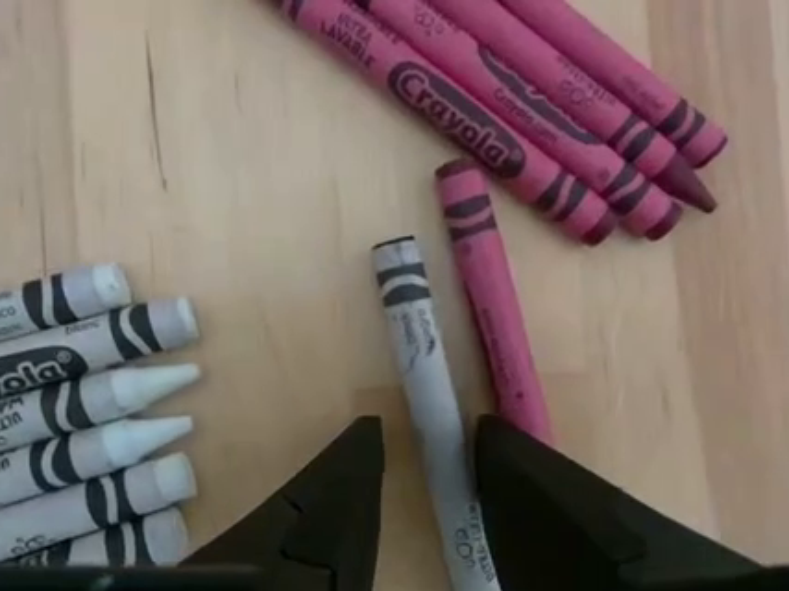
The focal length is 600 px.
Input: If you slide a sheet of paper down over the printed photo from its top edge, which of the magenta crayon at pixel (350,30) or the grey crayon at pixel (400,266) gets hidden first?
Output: The magenta crayon
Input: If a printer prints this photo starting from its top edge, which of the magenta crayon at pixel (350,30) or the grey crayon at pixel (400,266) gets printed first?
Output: The magenta crayon
